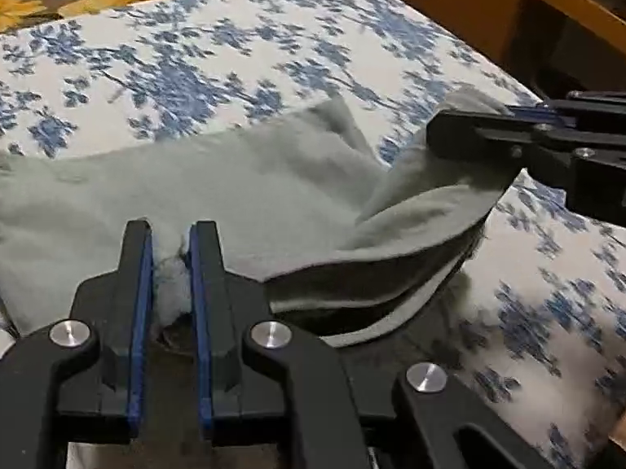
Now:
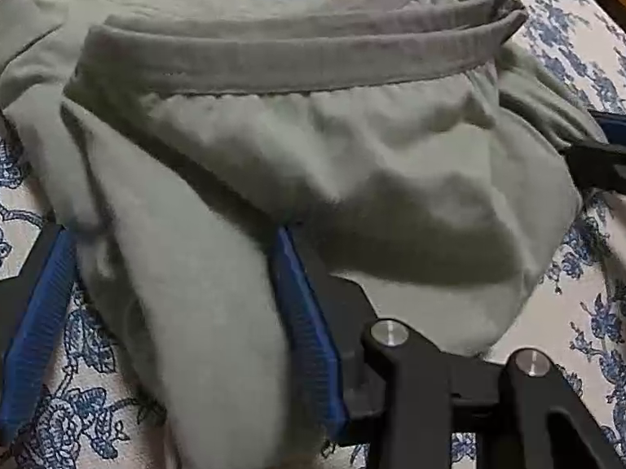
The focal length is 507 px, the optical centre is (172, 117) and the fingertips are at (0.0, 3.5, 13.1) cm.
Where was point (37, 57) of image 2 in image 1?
out of view
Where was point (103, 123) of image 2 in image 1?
[38, 266]
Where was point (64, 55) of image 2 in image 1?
[9, 222]
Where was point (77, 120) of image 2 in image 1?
[21, 265]
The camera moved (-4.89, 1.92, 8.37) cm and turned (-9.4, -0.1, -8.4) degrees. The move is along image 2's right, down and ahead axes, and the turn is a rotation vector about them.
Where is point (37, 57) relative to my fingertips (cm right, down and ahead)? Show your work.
In image 1: out of view, so can't triangulate
Depth ≈ 14.5 cm
Right of the camera ≈ -4.0 cm
Down from the camera ≈ -1.8 cm
From the fingertips = (right, down, depth) - fingertips = (-4.0, -1.8, 14.5) - (0.0, 3.5, 13.1) = (-4.0, -5.3, 1.4) cm
Between the fingers? no
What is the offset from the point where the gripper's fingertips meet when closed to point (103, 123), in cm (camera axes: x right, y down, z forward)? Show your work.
In image 1: (38, 266)
Lens distortion: too large to triangulate
Depth ≈ 12.6 cm
Right of the camera = (x - centre x) · depth / focal length = (103 - 172) · 12.6 / 507 = -1.7 cm
Down from the camera = (y - centre y) · depth / focal length = (123 - 117) · 12.6 / 507 = 0.1 cm
From the fingertips = (right, down, depth) - fingertips = (-1.7, 0.1, 12.6) - (0.0, 3.5, 13.1) = (-1.7, -3.4, -0.5) cm
Between the fingers? no
